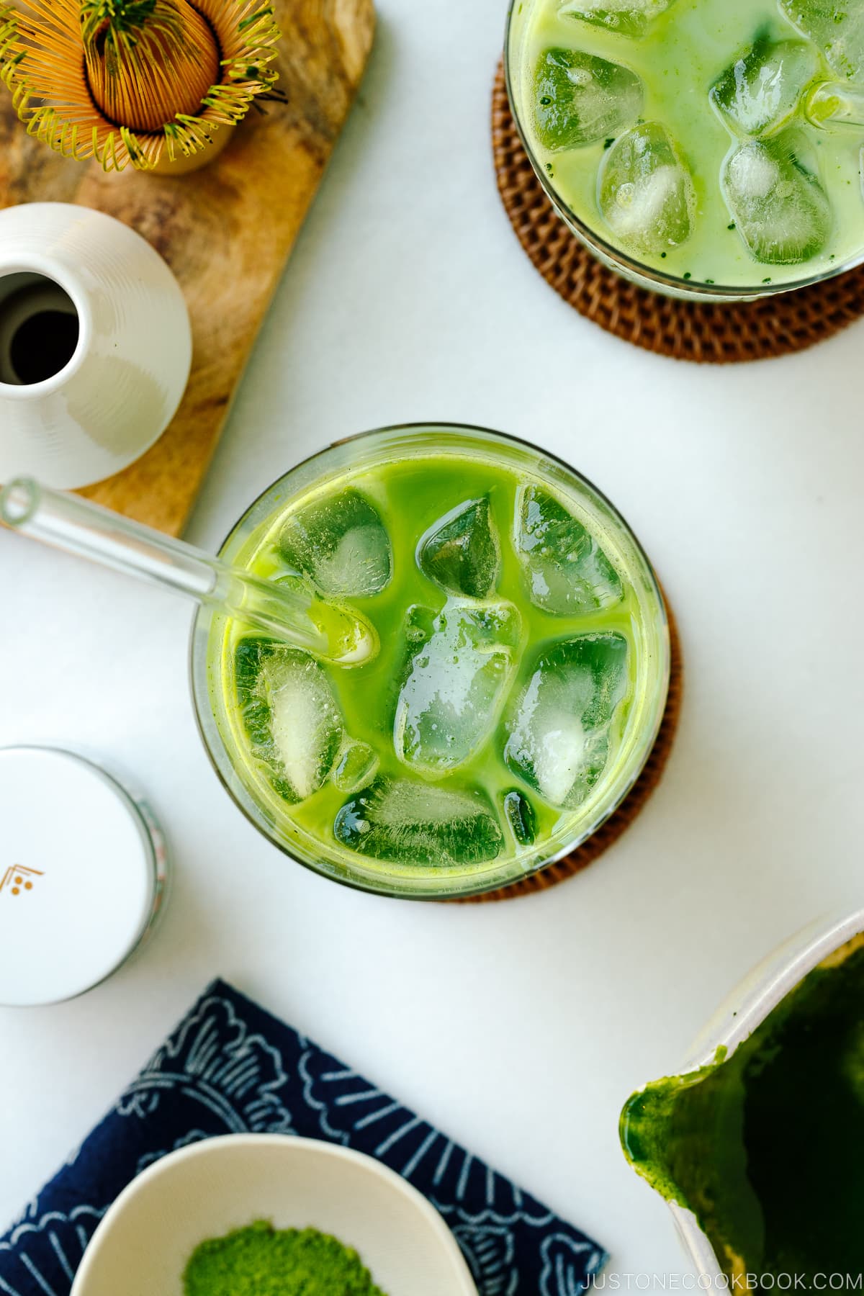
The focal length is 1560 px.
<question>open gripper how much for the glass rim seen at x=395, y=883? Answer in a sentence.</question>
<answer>The glass rim seen at x=395, y=883 is roughly 81 mm across.</answer>
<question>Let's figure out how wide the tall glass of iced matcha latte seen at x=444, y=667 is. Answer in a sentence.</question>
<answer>From the image, the width of the tall glass of iced matcha latte seen at x=444, y=667 is estimated at 81 mm.</answer>
